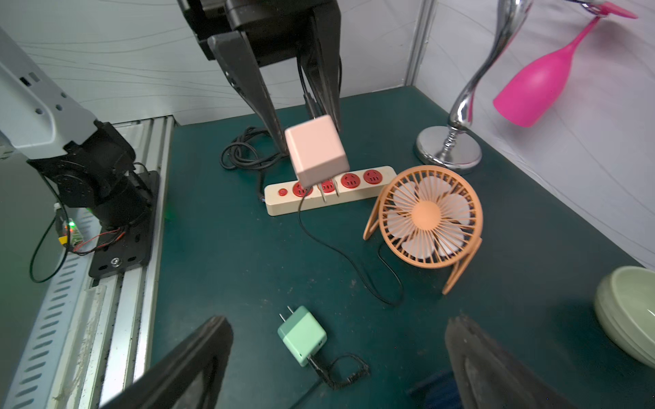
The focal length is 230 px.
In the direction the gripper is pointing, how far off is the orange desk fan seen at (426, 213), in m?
0.223 meters.
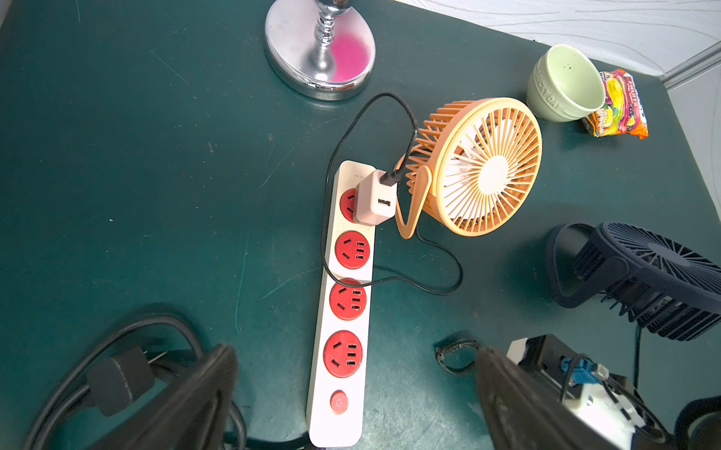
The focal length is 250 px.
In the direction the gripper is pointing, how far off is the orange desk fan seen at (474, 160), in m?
0.169 meters.
